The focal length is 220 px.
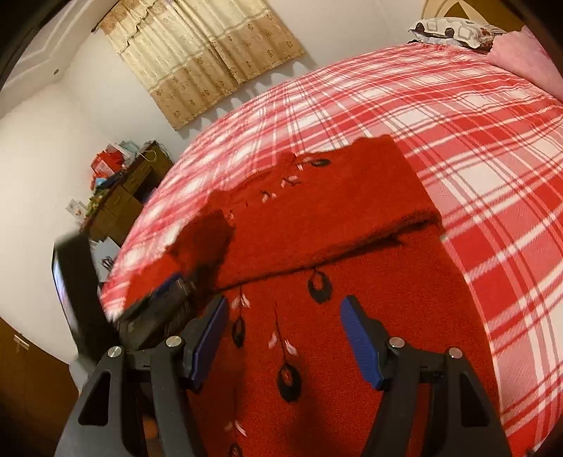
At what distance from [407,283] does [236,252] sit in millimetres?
174

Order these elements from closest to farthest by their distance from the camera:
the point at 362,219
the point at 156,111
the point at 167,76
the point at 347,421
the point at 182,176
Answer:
the point at 347,421 → the point at 362,219 → the point at 182,176 → the point at 167,76 → the point at 156,111

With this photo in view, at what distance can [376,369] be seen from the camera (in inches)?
2.46

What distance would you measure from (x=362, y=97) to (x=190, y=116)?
2.014 metres

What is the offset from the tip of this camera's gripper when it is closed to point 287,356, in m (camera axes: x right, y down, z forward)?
(0.001, 0.048, 0.015)

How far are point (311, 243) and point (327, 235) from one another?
16 mm

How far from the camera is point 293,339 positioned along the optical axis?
151 millimetres

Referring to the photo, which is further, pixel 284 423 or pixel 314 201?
pixel 314 201

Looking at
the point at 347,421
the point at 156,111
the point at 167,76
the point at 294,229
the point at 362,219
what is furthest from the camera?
the point at 156,111

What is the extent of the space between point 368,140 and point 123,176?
1.993m

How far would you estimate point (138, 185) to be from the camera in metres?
1.630

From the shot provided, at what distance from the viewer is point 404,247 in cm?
14.8

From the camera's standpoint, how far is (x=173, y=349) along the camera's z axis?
0.221 ft

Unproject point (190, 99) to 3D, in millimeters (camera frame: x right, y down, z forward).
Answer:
(-902, -1389, 1612)

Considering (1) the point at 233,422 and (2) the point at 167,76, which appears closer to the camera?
(1) the point at 233,422

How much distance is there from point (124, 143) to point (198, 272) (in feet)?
8.545

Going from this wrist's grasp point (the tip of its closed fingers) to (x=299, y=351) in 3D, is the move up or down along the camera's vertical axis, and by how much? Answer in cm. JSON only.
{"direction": "down", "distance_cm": 4.3}

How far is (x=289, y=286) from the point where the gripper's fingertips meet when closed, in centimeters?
5.4

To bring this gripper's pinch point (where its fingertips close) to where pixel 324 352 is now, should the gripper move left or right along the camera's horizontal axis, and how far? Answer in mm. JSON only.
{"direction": "right", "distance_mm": 27}

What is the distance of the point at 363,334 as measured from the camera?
8.0 cm

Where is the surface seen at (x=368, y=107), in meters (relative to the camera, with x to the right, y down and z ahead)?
(0.157, -0.251, 0.323)

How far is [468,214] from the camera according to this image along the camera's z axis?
133mm

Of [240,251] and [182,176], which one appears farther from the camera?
[182,176]

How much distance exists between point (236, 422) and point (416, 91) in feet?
1.840

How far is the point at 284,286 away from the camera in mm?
185

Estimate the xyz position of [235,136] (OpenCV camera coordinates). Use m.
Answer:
(-0.151, -0.329, 0.605)

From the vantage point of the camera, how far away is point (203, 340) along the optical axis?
0.076 m
